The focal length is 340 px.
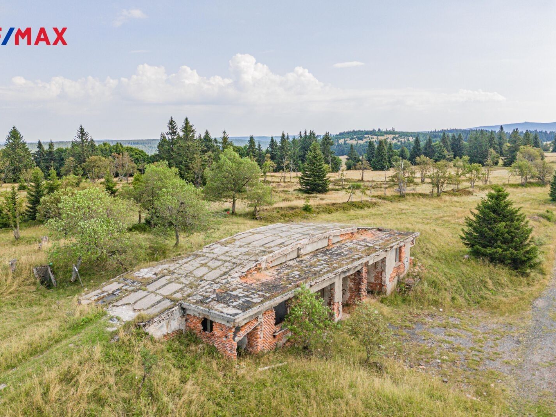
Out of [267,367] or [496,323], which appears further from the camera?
[496,323]

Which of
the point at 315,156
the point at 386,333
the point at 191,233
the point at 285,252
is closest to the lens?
the point at 386,333

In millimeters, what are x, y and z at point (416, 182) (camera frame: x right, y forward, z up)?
(21588, 53250, 3987)

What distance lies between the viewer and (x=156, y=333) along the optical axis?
389 inches

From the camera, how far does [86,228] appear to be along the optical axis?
47.9 feet

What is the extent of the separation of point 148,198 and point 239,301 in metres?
17.4

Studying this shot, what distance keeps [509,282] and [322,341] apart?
1421cm

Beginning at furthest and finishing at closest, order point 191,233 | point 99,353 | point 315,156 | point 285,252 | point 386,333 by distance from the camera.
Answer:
point 315,156, point 191,233, point 285,252, point 386,333, point 99,353

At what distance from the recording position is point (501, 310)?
55.4 ft

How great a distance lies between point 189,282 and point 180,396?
4834mm

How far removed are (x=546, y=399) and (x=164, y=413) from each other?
1073cm

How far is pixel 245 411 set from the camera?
7979 mm

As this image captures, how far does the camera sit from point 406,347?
13027 millimetres

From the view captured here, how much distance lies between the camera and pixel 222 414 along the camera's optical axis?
25.6ft

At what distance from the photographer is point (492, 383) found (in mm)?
10815

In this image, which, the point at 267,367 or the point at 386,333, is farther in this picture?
the point at 386,333

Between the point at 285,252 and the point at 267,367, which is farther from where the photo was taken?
the point at 285,252

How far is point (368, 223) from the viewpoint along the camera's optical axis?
28.1 m

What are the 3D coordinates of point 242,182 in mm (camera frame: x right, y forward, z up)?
(-3468, 33532, 2576)

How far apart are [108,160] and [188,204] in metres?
46.5

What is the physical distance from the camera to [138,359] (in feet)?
28.2

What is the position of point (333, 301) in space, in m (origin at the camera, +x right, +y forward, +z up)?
(2.27, 13.96, -3.79)

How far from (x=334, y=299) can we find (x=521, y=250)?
13888mm
